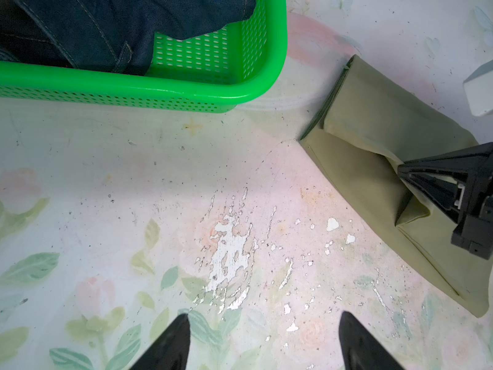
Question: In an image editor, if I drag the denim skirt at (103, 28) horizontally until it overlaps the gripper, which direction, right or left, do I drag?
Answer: right

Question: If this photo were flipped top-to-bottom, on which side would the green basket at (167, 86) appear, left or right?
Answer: left

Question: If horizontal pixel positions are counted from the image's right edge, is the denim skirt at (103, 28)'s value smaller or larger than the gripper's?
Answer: larger

